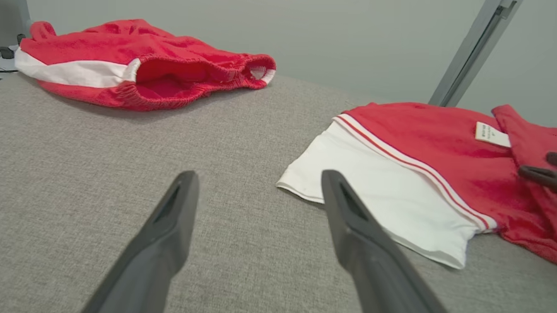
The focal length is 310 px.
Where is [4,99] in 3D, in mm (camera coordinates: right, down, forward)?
(-249, -52, 266)

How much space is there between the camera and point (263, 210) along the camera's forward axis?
21.2 cm

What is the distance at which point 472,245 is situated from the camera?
223 millimetres

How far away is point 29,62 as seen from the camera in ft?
1.031

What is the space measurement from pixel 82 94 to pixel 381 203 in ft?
0.860

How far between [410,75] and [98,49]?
2.011ft

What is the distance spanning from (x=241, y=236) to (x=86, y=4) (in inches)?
29.16

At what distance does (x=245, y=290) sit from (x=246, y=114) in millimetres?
182

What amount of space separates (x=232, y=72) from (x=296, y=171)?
5.21 inches

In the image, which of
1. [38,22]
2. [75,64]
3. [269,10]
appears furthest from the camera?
[269,10]

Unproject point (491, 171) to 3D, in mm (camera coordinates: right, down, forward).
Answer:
(184, 13, 268)

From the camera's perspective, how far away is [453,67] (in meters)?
0.673

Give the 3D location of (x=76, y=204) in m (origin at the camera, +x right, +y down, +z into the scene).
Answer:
(-0.127, 0.031, 0.188)

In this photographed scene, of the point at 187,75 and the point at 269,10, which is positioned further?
the point at 269,10

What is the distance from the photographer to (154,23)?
0.680m

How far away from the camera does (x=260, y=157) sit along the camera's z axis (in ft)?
0.834

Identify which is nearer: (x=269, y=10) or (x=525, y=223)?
(x=525, y=223)

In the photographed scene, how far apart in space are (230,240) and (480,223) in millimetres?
183

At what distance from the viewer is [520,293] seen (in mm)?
201

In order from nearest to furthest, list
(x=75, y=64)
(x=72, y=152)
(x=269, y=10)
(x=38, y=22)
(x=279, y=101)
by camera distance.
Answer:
(x=72, y=152), (x=75, y=64), (x=279, y=101), (x=38, y=22), (x=269, y=10)

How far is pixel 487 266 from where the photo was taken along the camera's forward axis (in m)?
0.212

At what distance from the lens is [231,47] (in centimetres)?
69.5
